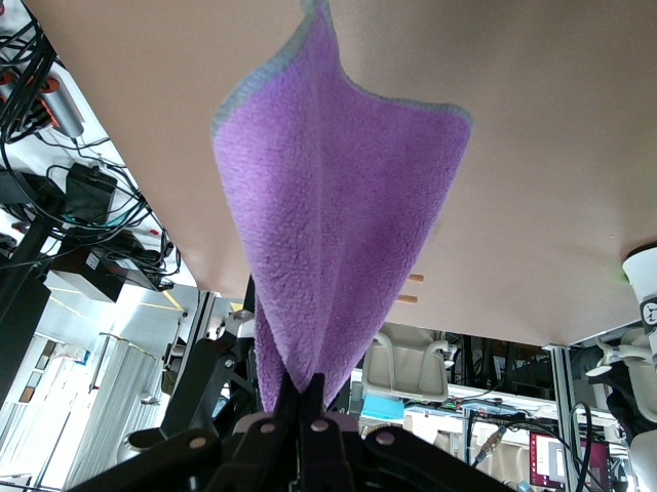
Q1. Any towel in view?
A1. Yes

